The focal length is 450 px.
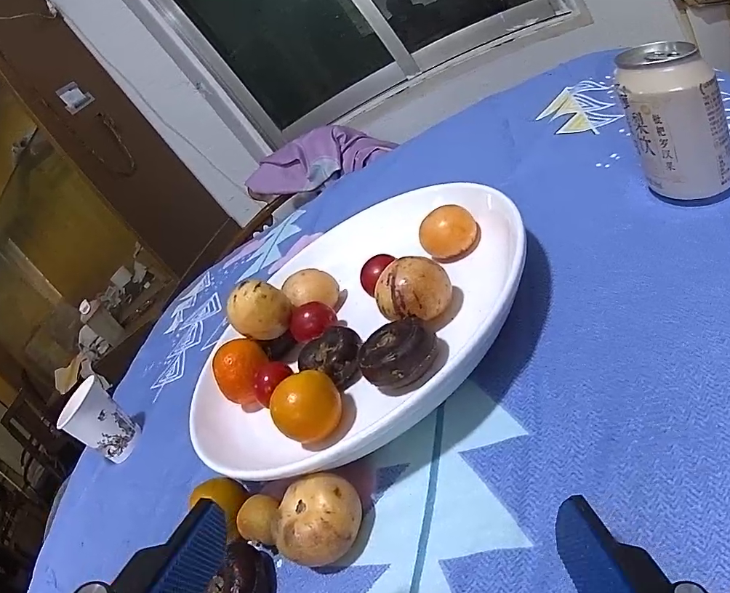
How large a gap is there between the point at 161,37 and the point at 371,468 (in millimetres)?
1619

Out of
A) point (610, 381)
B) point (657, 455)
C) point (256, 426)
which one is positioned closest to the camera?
point (657, 455)

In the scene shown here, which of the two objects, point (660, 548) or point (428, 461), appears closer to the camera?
point (660, 548)

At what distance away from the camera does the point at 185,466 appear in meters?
0.326

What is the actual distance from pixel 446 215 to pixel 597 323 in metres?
0.128

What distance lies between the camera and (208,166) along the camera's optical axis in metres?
1.510

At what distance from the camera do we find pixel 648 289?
0.627 feet

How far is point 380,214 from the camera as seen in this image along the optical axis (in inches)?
14.91

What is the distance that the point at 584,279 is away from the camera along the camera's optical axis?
0.223m

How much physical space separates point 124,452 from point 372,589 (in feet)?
1.242

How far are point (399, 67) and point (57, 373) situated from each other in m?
1.805

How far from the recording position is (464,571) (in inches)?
5.56

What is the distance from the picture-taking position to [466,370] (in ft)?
0.635

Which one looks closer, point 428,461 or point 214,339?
point 428,461

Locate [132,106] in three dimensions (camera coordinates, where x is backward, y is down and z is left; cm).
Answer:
(-134.8, -71.4, 82.2)

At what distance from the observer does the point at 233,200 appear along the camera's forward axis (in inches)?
62.31

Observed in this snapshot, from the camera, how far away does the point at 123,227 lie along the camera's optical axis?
1192mm

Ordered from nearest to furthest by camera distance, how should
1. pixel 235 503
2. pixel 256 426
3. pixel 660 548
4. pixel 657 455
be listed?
pixel 660 548
pixel 657 455
pixel 235 503
pixel 256 426

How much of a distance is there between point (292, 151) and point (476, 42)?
68.6cm

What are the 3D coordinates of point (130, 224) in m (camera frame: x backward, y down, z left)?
(-1.198, -0.239, 0.693)

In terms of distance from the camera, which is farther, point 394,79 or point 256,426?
point 394,79

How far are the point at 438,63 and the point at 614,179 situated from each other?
1.238 meters

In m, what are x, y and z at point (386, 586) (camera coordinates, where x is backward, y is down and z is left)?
(-0.155, 0.118, -0.008)
